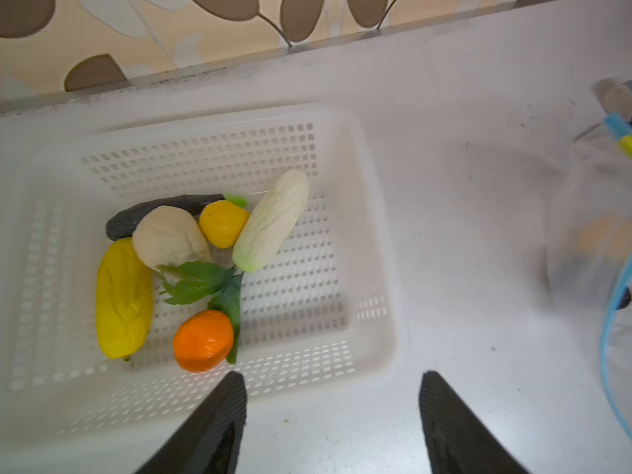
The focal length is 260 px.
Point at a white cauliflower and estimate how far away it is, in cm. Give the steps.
Position in the image: (169, 238)
Edges: (165, 206), (175, 266)
Size in the image = √((175 - 165)² + (266 - 206)²) = 61 px
Actual size ≈ 6.3 cm
Distance = focal length × actual size / size in the image = 260 × 6.3 / 61 = 26.9 cm
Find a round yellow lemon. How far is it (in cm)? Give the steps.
Position in the image: (222, 223)
Edges: (202, 212), (240, 233)
Size in the image = √((240 - 202)² + (233 - 212)²) = 43 px
Actual size ≈ 4.8 cm
Distance = focal length × actual size / size in the image = 260 × 4.8 / 43 = 29.0 cm
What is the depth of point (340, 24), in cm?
45.1
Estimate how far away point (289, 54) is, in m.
0.437
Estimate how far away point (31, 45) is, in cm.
36.6
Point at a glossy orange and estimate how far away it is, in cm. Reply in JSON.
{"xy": [204, 341], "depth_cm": 27.1}
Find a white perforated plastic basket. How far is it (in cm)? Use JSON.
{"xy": [202, 123], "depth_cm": 27.6}
